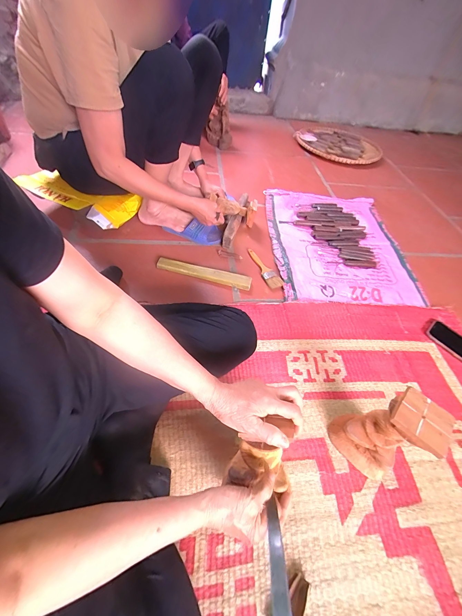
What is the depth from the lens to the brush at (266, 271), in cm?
79.8
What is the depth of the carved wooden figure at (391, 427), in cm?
45.3
